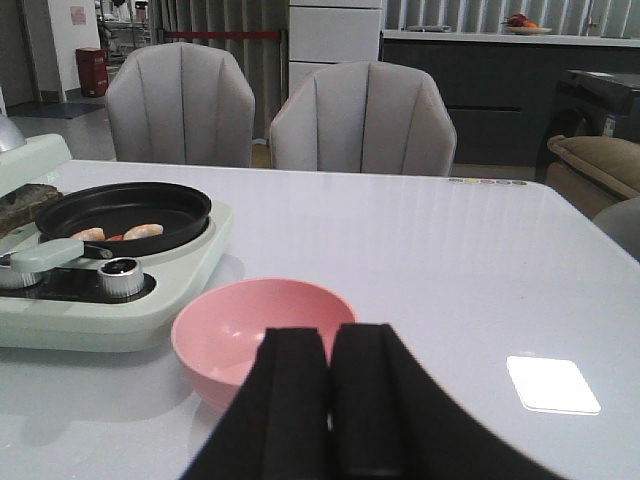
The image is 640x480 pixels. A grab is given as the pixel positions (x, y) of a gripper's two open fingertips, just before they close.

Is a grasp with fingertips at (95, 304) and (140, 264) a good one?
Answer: Yes

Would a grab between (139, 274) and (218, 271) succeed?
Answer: No

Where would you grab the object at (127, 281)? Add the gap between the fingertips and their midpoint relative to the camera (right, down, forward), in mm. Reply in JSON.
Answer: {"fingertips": [[84, 289], [157, 277]], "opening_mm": 53, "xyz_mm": [-154, 43, 390]}

